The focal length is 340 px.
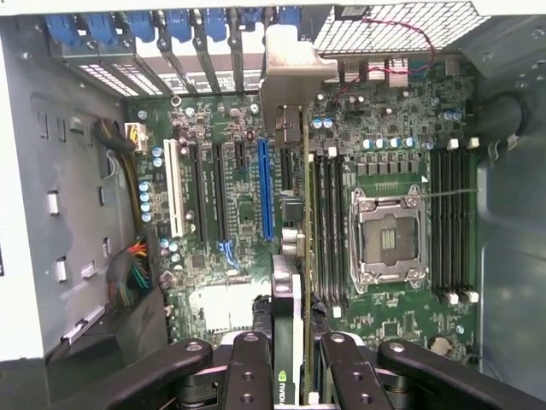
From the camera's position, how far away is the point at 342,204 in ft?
1.038

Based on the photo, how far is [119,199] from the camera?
0.917 ft

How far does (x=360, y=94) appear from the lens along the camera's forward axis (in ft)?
1.017

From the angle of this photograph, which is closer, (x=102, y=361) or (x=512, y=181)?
(x=102, y=361)

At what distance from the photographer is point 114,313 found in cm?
22.9

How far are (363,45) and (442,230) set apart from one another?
0.188 meters

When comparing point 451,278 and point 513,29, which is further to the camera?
point 451,278

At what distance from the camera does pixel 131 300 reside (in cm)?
24.7

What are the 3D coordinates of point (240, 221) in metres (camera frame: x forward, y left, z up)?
(0.314, 0.030, -0.016)

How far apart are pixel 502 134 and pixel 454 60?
0.077 meters

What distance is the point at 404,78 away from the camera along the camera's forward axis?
0.933 feet

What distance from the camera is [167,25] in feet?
0.597

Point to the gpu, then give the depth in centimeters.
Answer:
(287, 307), 12.9 centimeters

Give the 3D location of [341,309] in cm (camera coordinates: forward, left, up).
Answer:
(31.6, -6.4, -9.9)

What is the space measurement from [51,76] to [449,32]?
0.263 m

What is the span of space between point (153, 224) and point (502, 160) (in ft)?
1.049

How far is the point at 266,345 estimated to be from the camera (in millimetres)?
102

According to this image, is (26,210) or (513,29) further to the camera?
(513,29)
